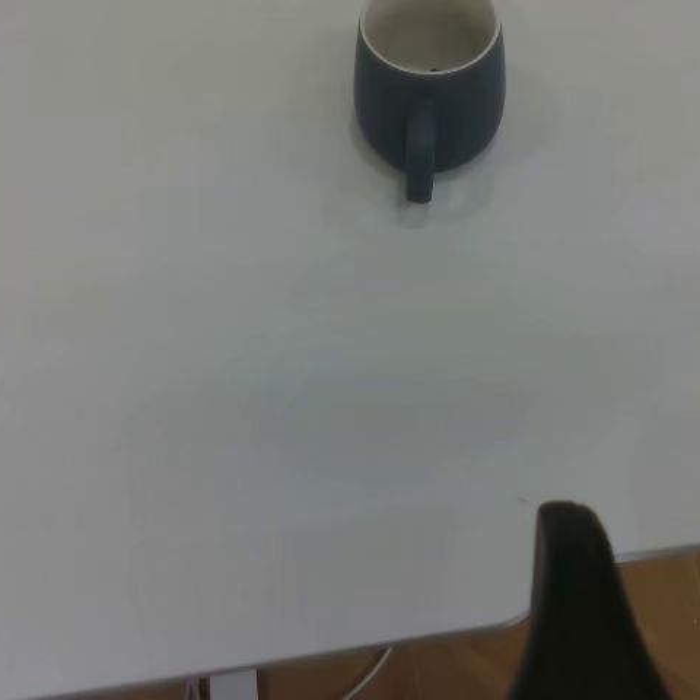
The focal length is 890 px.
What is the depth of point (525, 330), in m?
0.523
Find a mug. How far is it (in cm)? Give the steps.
Pixel: (428, 54)
Edge pixels: (355, 101), (503, 101)
Apparent size = 503 - 355 = 148 px
Actual size ≈ 9.0 cm
Distance from the camera = focal length · actual size / apparent size = 890 · 9.0 / 148 = 54.1 cm
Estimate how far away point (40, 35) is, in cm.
62.1
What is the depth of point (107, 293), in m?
0.536
